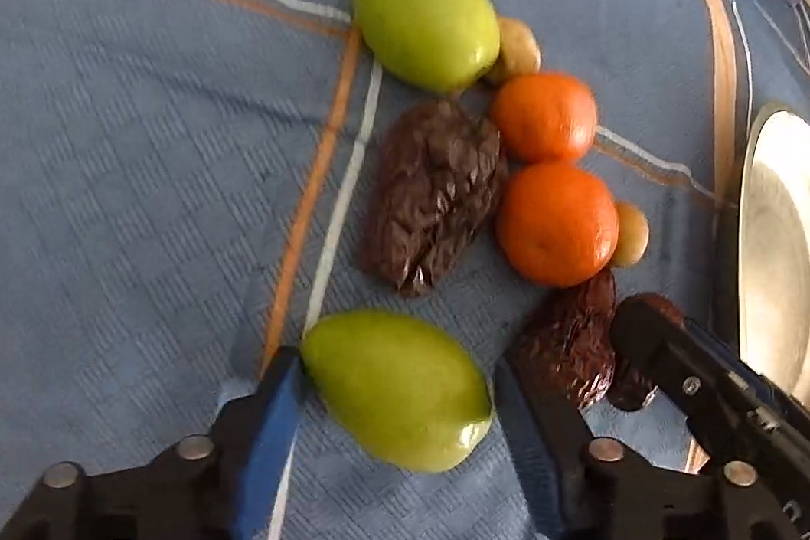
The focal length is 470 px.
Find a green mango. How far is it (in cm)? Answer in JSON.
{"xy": [393, 378], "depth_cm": 10.2}
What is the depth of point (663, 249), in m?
0.178
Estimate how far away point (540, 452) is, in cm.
7.8
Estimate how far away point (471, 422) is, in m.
0.105
